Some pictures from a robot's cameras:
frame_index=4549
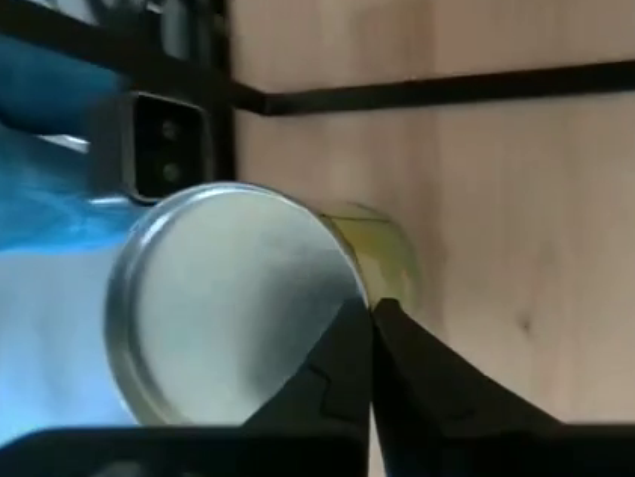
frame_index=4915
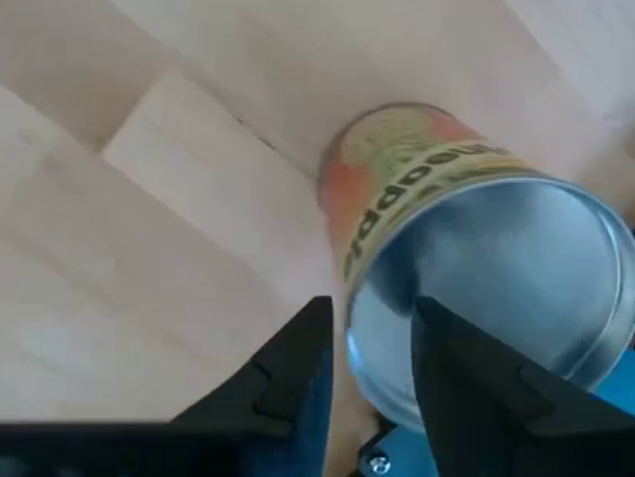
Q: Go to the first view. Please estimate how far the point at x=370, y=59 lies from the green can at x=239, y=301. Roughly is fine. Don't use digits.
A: Twelve centimetres.
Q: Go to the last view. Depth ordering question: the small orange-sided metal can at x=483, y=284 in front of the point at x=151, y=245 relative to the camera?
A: Yes.
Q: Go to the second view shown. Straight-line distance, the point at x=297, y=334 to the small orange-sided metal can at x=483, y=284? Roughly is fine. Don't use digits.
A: Six centimetres.
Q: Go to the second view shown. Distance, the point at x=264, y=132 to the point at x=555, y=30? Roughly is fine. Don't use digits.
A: Eleven centimetres.
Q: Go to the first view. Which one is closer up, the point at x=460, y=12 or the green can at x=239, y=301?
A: The green can at x=239, y=301.
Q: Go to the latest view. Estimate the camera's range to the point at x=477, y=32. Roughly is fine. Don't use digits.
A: Seventeen centimetres.
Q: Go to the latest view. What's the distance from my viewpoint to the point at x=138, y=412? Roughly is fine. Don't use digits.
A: Twenty-three centimetres.
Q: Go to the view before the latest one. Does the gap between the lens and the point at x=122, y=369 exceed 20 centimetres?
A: No.
